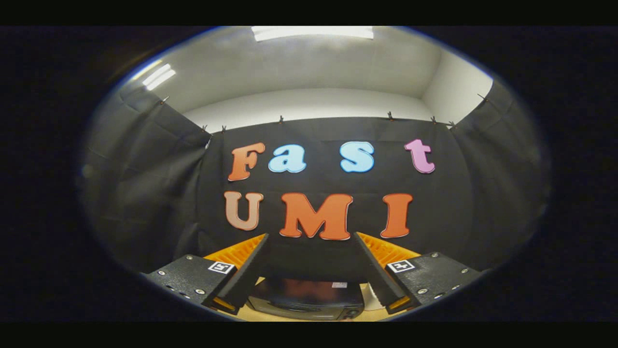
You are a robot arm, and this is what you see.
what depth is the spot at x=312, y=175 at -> 0.805 meters
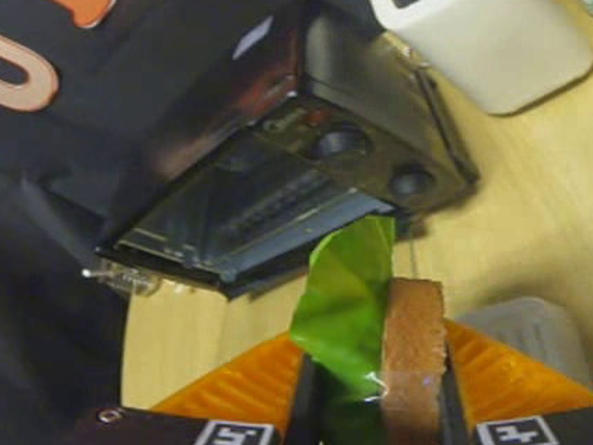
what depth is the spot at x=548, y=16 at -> 0.265 meters
